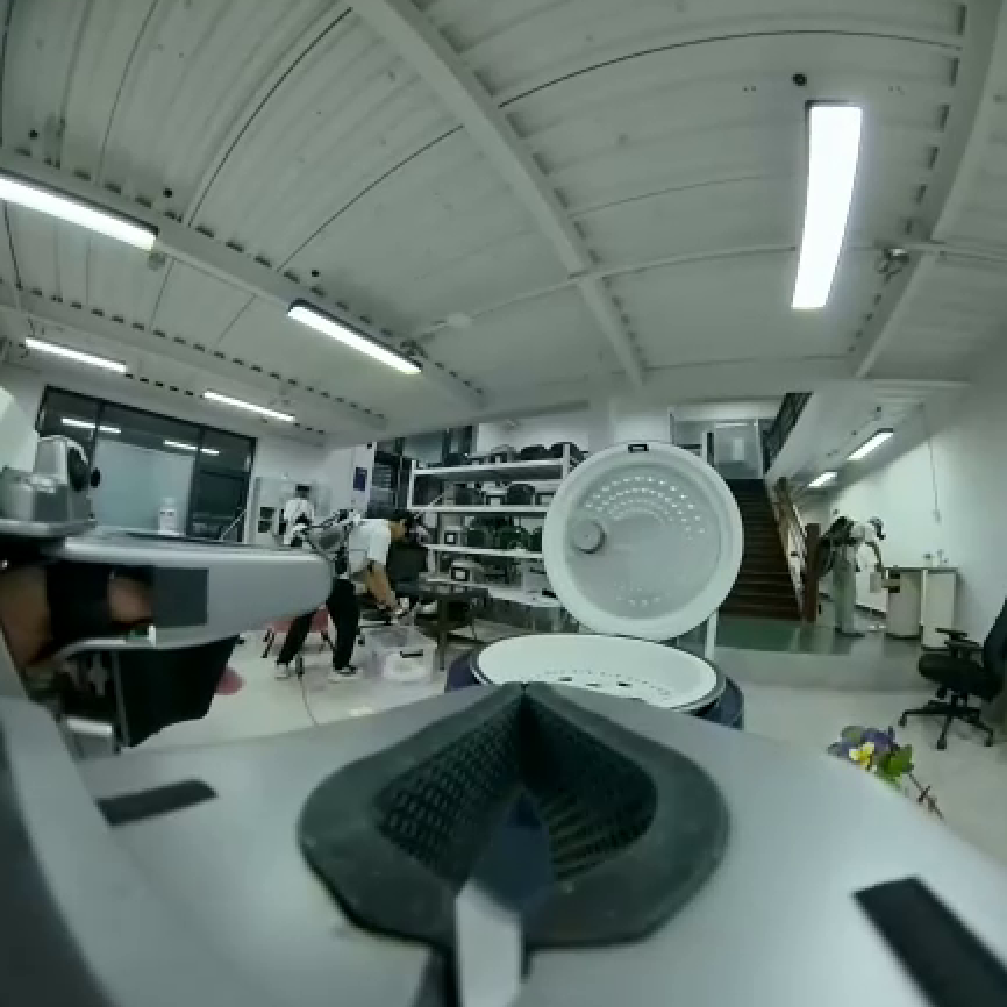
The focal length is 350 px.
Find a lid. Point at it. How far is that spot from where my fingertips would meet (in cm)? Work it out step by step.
Where the fingertips would meet: at (505, 680), depth ≈ 10.7 cm
Lid: at (640, 547), depth ≈ 44.8 cm
Ahead = object depth - fingertip depth = 44.8 - 10.7 = 34.1 cm
Right of the fingertips ≈ 15.6 cm
Down from the fingertips ≈ -1.1 cm
Total distance = √(ahead² + right² + down²) = √(34.1² + 15.6² + (-1.1)²) = 37.5 cm
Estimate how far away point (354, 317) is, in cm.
255.1
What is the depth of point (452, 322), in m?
2.223
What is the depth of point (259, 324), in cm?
248.8
